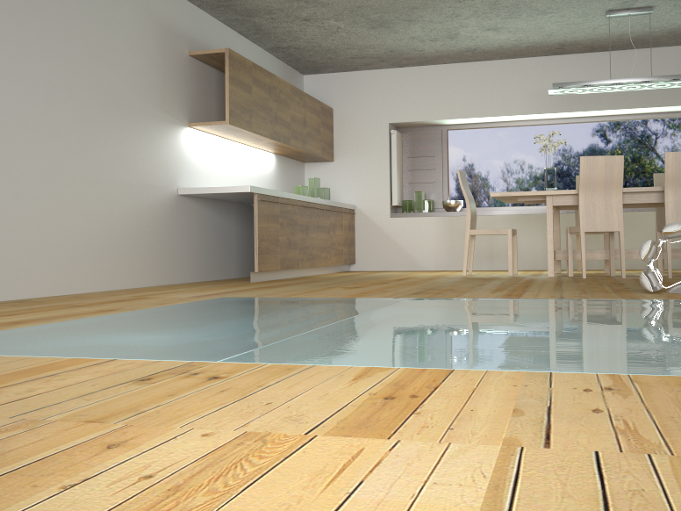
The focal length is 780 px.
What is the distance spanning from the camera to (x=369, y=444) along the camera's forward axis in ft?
3.64

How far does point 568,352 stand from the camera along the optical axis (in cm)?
202

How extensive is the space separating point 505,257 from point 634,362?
23.8 ft

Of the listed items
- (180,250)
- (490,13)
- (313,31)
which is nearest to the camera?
(180,250)

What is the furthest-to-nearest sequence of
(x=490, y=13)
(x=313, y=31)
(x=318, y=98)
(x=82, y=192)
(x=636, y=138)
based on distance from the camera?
1. (x=318, y=98)
2. (x=636, y=138)
3. (x=313, y=31)
4. (x=490, y=13)
5. (x=82, y=192)

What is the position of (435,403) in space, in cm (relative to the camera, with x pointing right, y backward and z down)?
(17, -139, 26)

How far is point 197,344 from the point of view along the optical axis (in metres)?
2.30

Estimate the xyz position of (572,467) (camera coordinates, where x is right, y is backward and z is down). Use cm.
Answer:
(29, -98, 26)

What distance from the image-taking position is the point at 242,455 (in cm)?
106

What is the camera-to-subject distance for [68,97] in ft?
16.6

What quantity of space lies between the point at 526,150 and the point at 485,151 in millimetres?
492

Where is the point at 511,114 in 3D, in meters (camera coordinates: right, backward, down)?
(1.98, -8.94, -1.63)

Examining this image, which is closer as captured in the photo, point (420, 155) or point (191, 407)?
point (191, 407)

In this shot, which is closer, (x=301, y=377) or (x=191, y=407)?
(x=191, y=407)

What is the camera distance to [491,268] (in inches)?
355

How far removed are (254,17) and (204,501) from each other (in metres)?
6.82

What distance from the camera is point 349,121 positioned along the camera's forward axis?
948cm

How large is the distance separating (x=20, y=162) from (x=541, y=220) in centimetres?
596

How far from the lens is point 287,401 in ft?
4.68

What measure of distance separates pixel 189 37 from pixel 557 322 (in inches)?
194

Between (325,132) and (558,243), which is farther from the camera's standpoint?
(325,132)

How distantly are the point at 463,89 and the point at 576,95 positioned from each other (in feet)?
4.18

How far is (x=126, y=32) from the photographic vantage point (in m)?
5.75
